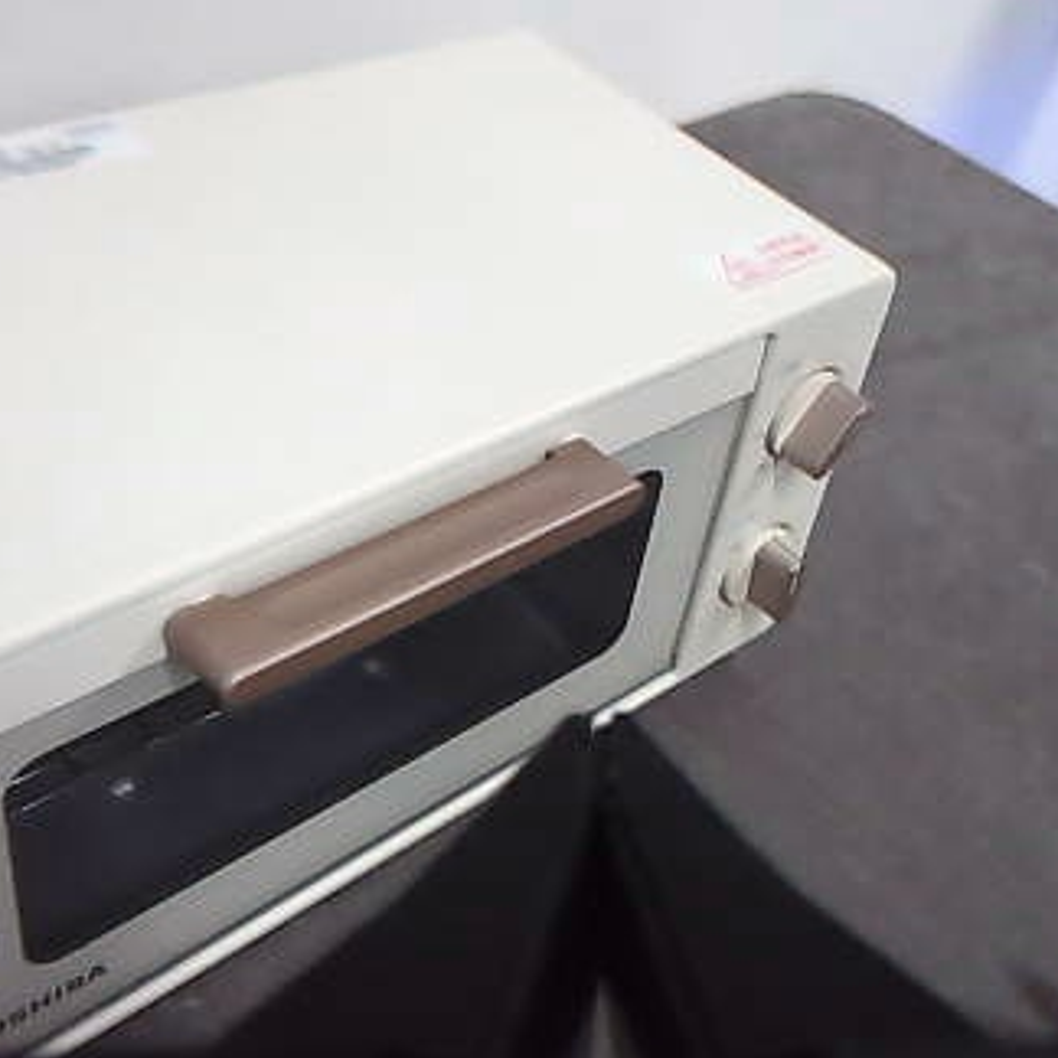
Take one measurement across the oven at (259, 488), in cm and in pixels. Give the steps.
True size ~ 27.6 cm
Endpoints: (178, 102), (345, 891)
Apparent size = sqrt((345 - 178)**2 + (891 - 102)**2) = 806 px
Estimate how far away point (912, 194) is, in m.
1.00
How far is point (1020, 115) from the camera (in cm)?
138.5
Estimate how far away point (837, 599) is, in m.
0.68
